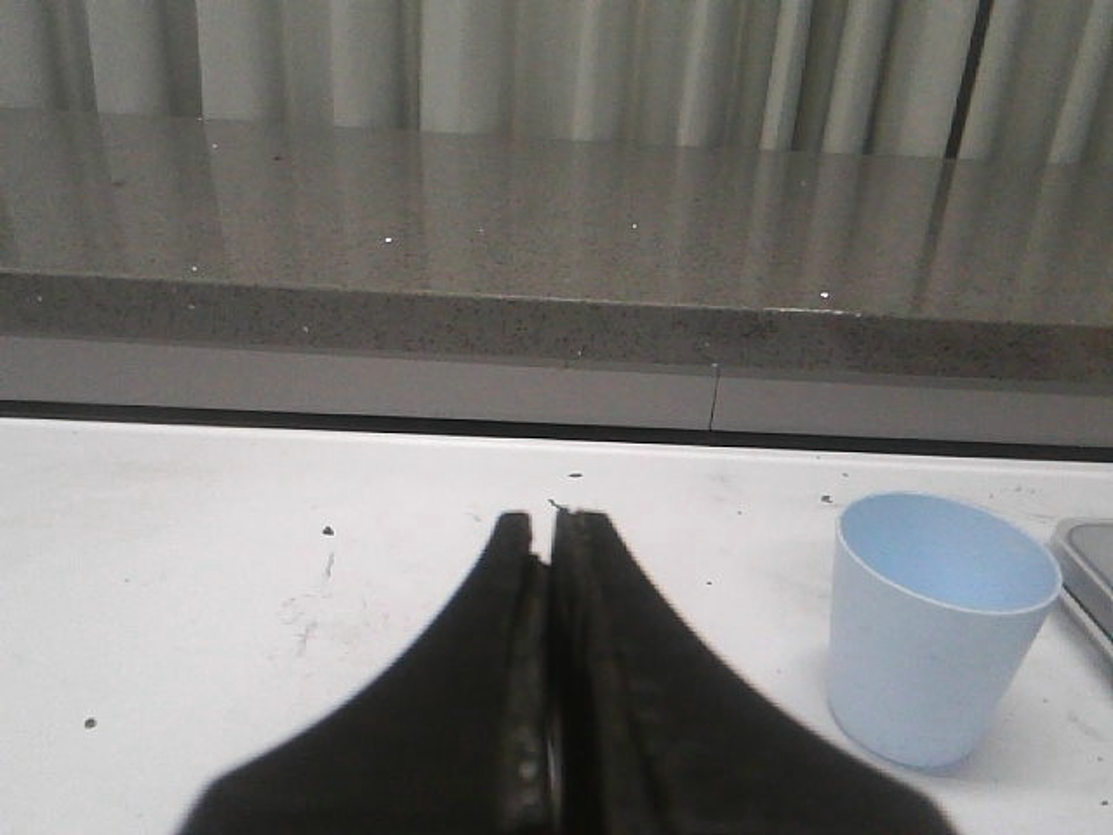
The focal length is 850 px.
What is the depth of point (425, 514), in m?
0.465
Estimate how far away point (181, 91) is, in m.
1.128
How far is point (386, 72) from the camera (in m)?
1.103
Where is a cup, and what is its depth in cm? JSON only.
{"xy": [933, 670], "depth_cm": 29.8}
